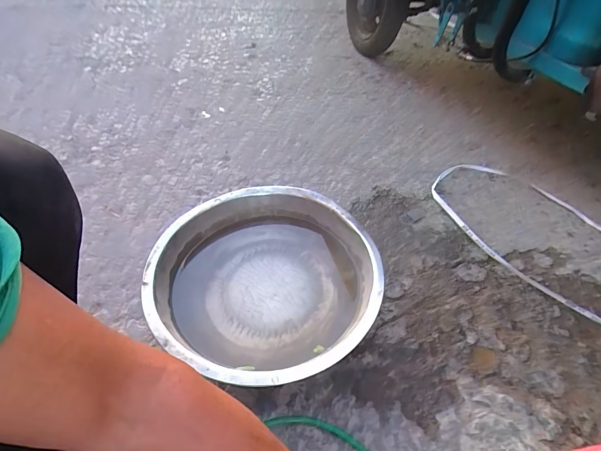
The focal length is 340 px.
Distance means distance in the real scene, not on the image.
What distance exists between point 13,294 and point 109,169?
80.3 centimetres

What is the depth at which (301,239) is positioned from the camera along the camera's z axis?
689mm

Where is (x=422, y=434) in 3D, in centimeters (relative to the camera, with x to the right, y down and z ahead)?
(17.4, 29.9, 48.6)

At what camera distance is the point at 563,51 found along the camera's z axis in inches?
35.25

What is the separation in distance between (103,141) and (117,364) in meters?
0.94

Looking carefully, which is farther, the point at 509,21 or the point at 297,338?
the point at 509,21

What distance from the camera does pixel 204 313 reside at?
577 mm

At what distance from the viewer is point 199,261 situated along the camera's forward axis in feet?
2.08

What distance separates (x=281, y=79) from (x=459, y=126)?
67.8 centimetres

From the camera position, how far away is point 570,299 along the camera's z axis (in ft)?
2.16

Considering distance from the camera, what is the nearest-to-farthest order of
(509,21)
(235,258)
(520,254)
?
1. (235,258)
2. (520,254)
3. (509,21)

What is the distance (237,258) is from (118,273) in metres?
0.23

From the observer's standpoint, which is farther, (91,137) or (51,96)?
(51,96)

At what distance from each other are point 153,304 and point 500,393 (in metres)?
0.55

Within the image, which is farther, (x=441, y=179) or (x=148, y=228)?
(x=441, y=179)

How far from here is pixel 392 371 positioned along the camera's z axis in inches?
21.57

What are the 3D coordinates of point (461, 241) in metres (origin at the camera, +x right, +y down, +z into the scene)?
(0.358, 0.037, 0.753)

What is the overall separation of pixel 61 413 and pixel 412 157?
3.160 ft

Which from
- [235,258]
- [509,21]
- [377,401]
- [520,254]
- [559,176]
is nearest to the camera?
[377,401]

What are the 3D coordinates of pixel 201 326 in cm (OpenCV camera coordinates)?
(-15.8, 16.3, 55.8)

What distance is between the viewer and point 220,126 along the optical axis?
105.0cm

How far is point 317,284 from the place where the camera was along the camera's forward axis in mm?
623

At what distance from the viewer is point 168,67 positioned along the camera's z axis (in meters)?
1.41
